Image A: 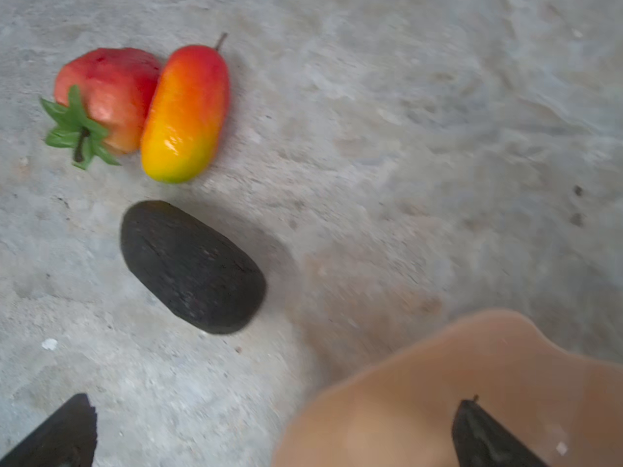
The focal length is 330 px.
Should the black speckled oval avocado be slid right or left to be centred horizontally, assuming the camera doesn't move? Right
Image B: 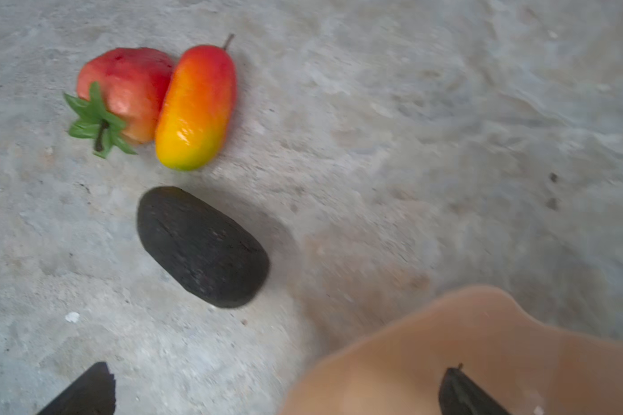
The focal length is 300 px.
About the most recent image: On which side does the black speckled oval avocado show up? Left
